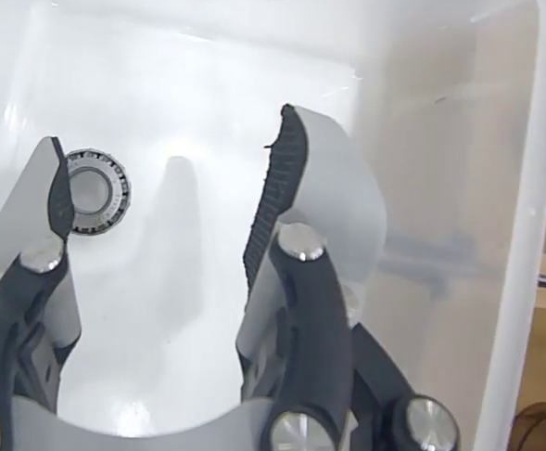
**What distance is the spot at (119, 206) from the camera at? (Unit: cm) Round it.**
19 cm

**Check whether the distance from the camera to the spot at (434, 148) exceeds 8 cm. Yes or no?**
yes

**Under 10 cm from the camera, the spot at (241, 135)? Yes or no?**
no

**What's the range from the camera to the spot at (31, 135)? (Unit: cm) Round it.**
18 cm

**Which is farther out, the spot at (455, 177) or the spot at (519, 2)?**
the spot at (455, 177)

